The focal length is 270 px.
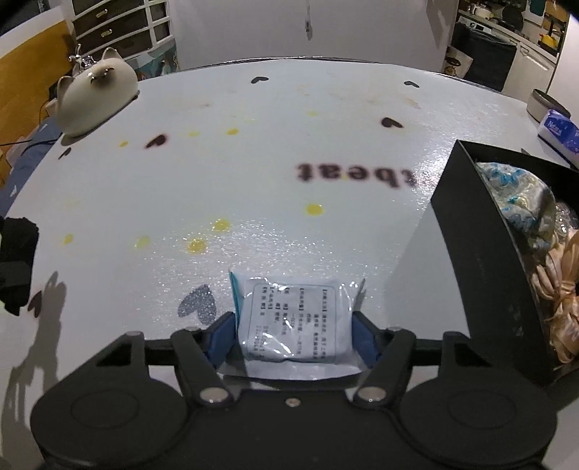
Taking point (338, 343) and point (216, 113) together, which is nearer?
point (338, 343)

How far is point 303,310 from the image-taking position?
13.5 centimetres

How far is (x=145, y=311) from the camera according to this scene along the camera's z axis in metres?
0.174

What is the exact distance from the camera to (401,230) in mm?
207

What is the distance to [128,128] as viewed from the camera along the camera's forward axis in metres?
0.322

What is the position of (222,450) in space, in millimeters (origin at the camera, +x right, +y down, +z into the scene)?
(-13, 37, 38)

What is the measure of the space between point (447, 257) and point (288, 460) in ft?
0.660

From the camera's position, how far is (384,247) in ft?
0.654

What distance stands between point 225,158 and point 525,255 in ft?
0.937

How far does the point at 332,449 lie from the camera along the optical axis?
0.131 ft

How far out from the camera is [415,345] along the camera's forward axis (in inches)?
3.23

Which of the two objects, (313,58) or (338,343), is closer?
(338,343)

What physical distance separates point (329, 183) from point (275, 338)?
6.14 inches

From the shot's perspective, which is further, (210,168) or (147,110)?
(147,110)

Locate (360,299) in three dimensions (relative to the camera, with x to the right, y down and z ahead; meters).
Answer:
(0.045, 0.033, 0.177)

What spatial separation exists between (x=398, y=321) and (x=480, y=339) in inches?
2.45

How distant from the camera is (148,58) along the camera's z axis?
2.168 feet
